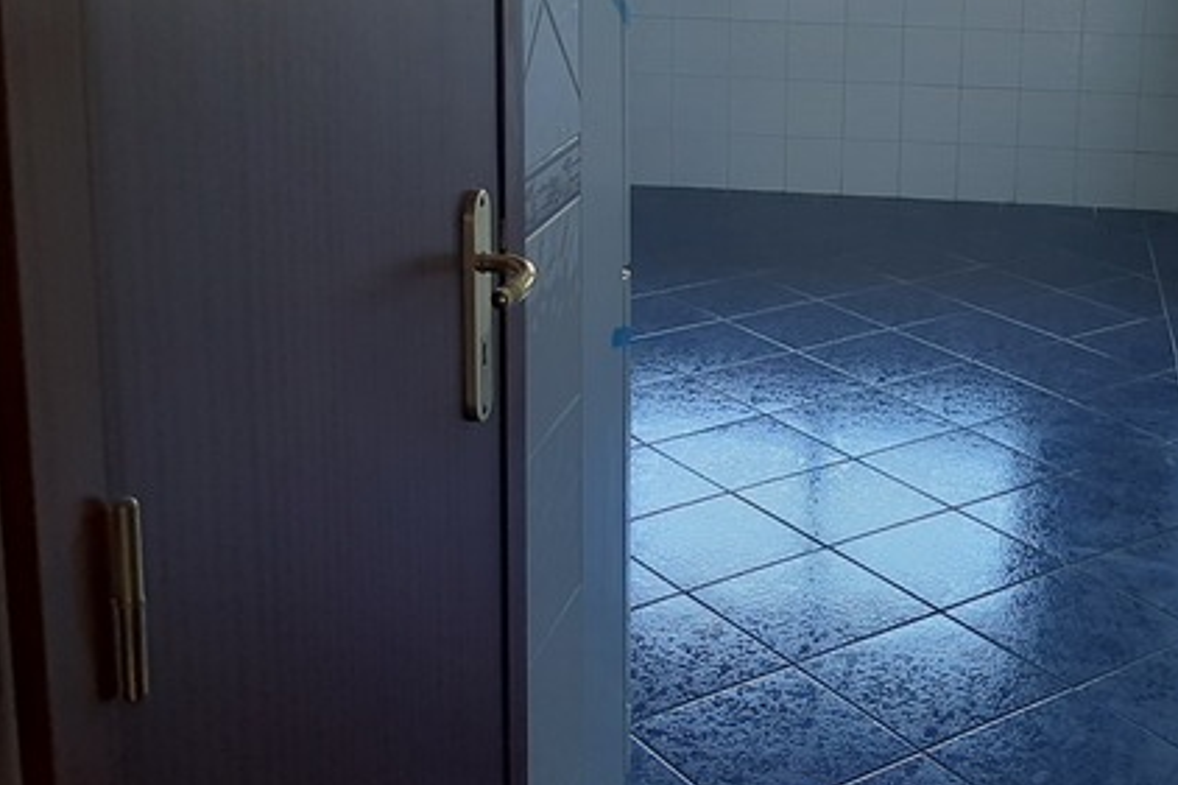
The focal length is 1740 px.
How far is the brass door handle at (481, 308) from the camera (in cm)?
135.9
